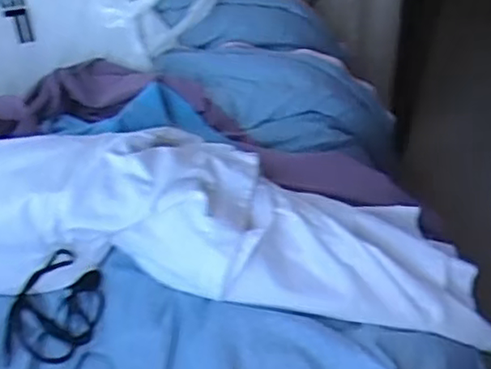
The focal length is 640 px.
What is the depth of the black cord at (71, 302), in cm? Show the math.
Opposite edges: (74, 257), (5, 360)
Actual size ~ 11.1 cm
Size in pixels = sqrt((74 - 5)**2 + (360 - 257)**2) = 124 px
Depth = focal length * actual size / size in pixels = 640 * 11.1 / 124 = 57.3 cm
